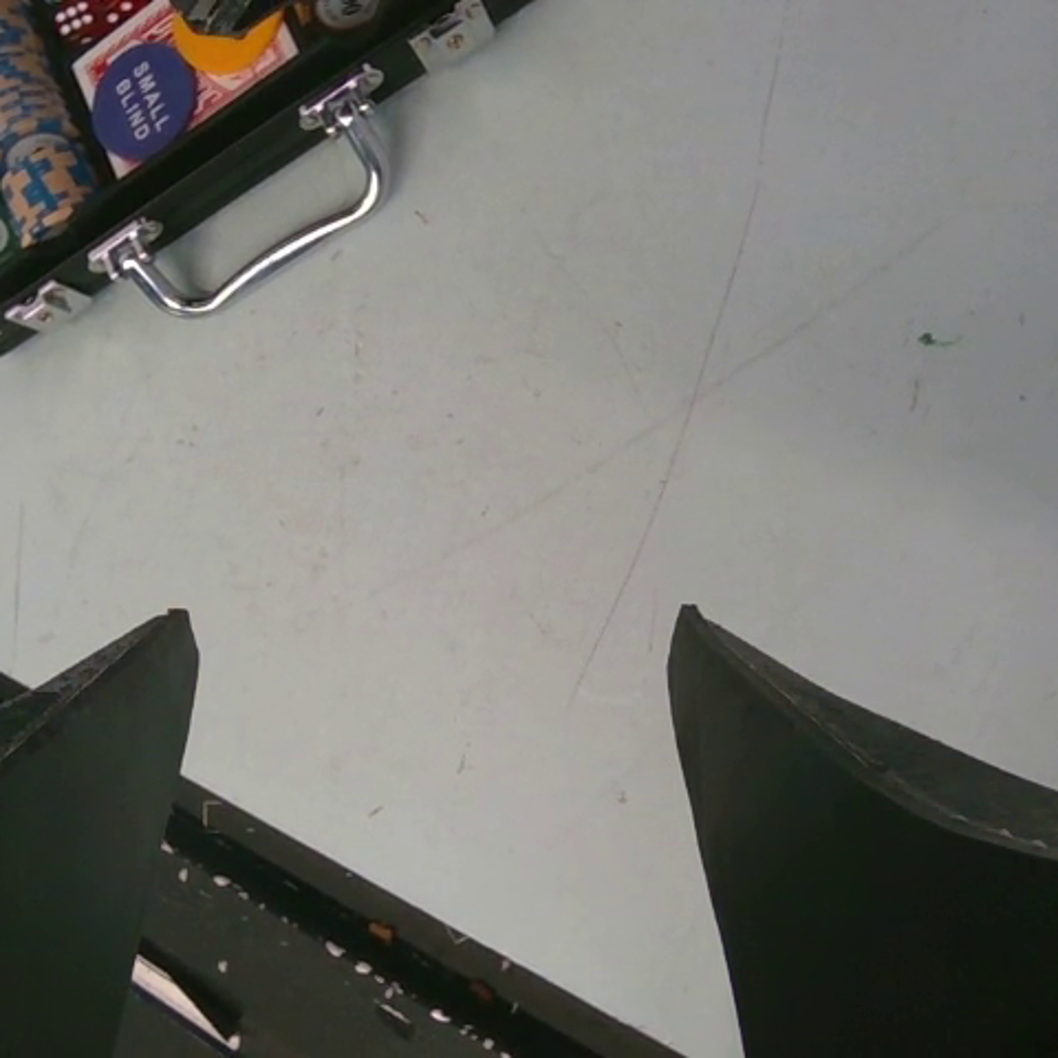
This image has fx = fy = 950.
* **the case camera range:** 35 cm
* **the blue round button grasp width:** 5 cm
